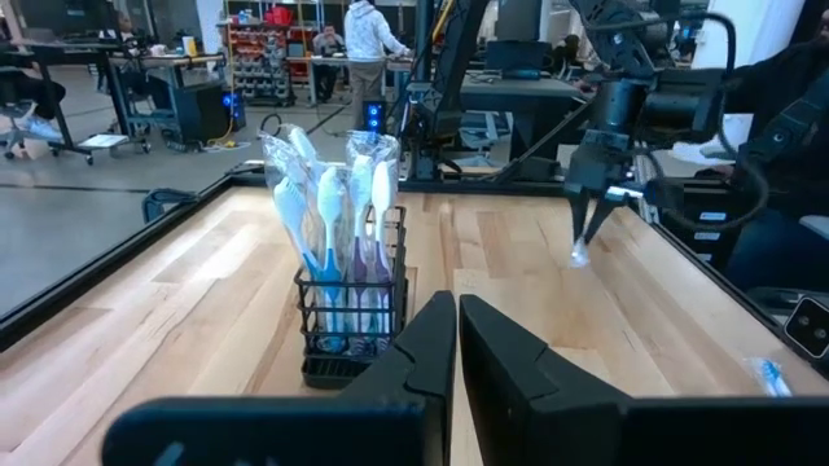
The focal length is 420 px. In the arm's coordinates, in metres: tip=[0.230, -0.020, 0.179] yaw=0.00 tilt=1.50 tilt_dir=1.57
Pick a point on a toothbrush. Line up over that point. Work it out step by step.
Toothbrush: pixel (329, 196)
Where the gripper would land: below the image
Gap right in the image ≈ -0.063 m
Gap up in the image ≈ 0.145 m
Image right, in the arm's axes = (cos(yaw), sin(yaw)) = (cos(0.00), sin(0.00)) = (1.000, 0.000)
Image up, in the arm's axes = (-sin(yaw), cos(yaw)) = (0.000, 1.000)
Move = gap right × image right + gap up × image up = -0.063 × (1.000, 0.000) + 0.145 × (0.000, 1.000) = (-0.063, 0.145) m
New position = tip + move = (0.230, -0.020) + (-0.063, 0.145) = (0.167, 0.125) m
Distance to move = √((-0.063)² + 0.145²) = 0.158 m
Lined up already (within 0.02 m)? 0.158 ≥ 0.02, so no
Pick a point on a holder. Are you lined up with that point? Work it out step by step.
Holder: pixel (332, 369)
Where the gripper would land: below the image
Gap right in the image ≈ -0.074 m
Gap up in the image ≈ 0.173 m
Image right, in the arm's axes = (cos(yaw), sin(yaw)) = (cos(0.00), sin(0.00)) = (1.000, 0.000)
Image up, in the arm's axes = (-sin(yaw), cos(yaw)) = (0.000, 1.000)
Move = gap right × image right + gap up × image up = -0.074 × (1.000, 0.000) + 0.173 × (0.000, 1.000) = (-0.074, 0.173) m
New position = tip + move = (0.230, -0.020) + (-0.074, 0.173) = (0.156, 0.153) m
Distance to move = √((-0.074)² + 0.173²) = 0.188 m
Lined up (within 0.02 m)? 0.188 ≥ 0.02, so no
